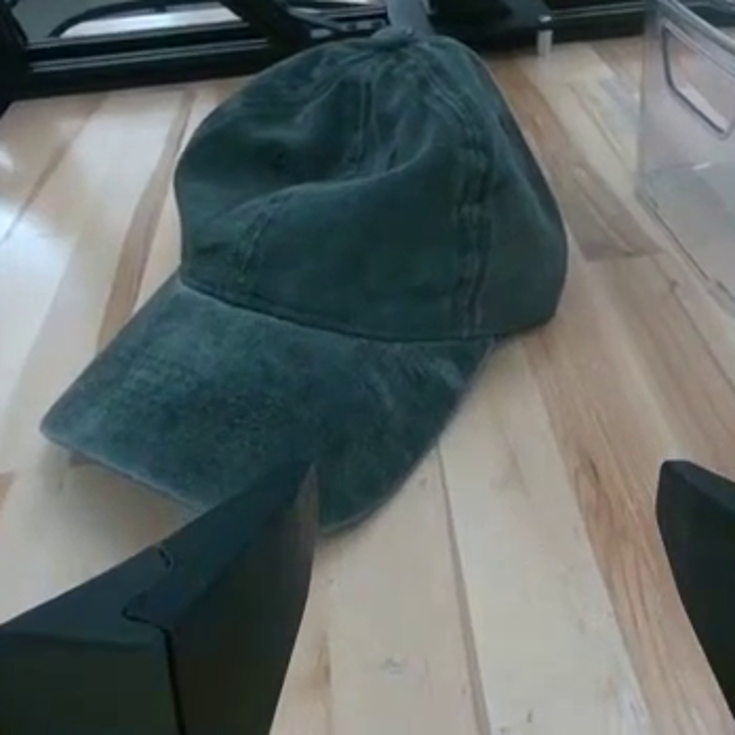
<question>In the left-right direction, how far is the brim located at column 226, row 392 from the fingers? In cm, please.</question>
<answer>Best guess: 7.7 cm left.</answer>
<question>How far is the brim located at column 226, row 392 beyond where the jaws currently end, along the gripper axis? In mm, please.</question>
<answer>It's 116 mm.</answer>
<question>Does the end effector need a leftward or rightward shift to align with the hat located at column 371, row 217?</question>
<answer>Looks like left.</answer>
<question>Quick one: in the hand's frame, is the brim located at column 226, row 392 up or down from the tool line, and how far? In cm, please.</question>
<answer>It's 3.4 cm down in the gripper's frame.</answer>
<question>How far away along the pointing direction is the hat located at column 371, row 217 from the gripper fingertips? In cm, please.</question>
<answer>Approximately 15.8 cm.</answer>
